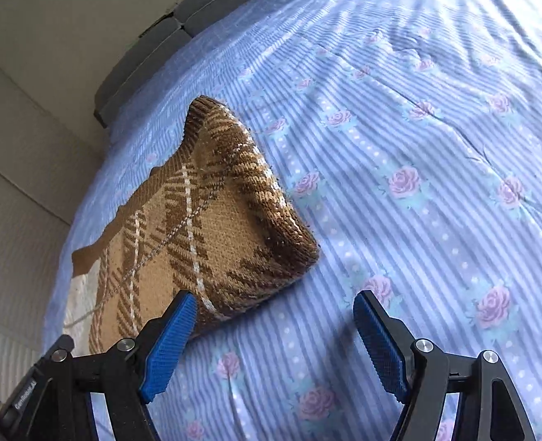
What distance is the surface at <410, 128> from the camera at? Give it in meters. 0.148
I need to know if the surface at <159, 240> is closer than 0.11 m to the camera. no
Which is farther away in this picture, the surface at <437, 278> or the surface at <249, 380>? surface at <249, 380>
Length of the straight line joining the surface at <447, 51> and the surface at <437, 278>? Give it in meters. 0.211
